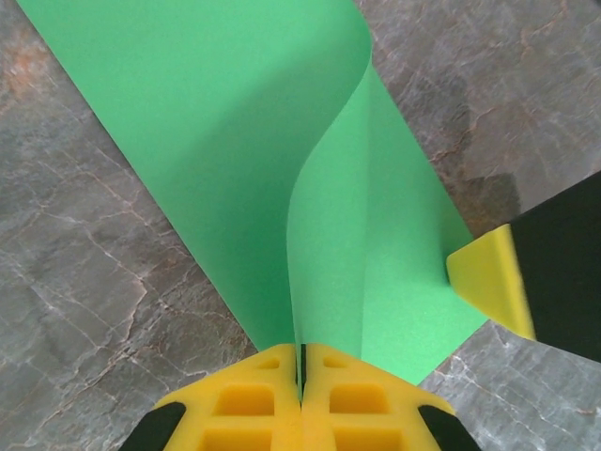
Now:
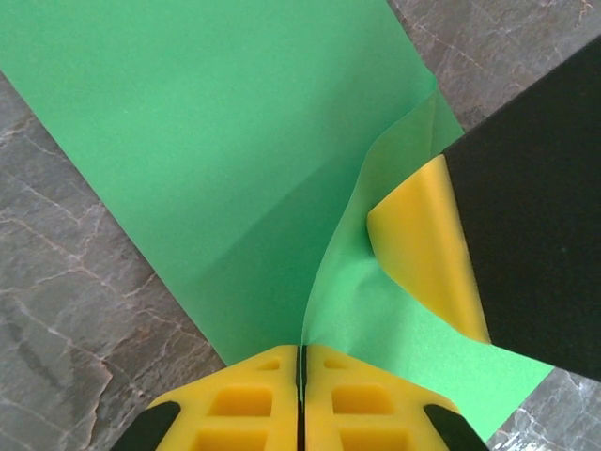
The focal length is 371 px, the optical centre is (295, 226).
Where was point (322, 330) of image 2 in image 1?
[303, 275]
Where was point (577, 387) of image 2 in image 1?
[504, 346]
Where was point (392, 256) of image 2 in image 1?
moved
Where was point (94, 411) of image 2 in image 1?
[132, 315]
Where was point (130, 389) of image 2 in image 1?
[159, 303]
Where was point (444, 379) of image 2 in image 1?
[396, 325]
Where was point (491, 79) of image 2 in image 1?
[447, 99]
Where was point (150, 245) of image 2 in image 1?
[181, 200]
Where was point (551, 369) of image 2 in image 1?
[484, 329]
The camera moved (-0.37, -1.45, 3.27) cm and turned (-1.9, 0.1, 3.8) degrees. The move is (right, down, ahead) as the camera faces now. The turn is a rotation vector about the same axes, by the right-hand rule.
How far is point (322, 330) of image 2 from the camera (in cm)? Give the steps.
Match in image 1: (303, 275)
Lens distortion: small
Without the rotation = (303, 275) rotated by (1.9, -0.1, -3.8) degrees = (305, 262)
Parallax in y = 262 - 330 = -68 px
Pixels from centre = 262 - 226 = 36 px
Depth = (focal length * move down - pixels from centre * move ahead) / parallax = (371 * (-1.45) - 36 * 3.27) / (-68) = (-537.95 - 117.72) / (-68) = -655.67 / (-68) = 9.6 cm
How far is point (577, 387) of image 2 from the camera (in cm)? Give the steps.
Match in image 1: (504, 346)
Lens distortion: small
Without the rotation = (504, 346) rotated by (1.9, -0.1, -3.8) degrees = (508, 319)
Parallax in x = 508 - 577 = -69 px
Pixels from centre = 508 - 295 = 213 px
Depth = (focal length * move right - pixels from centre * move ahead) / parallax = (371 * (-0.37) - 213 * 3.27) / (-69) = (-137.27 - 696.51) / (-69) = -833.78 / (-69) = 12.1 cm
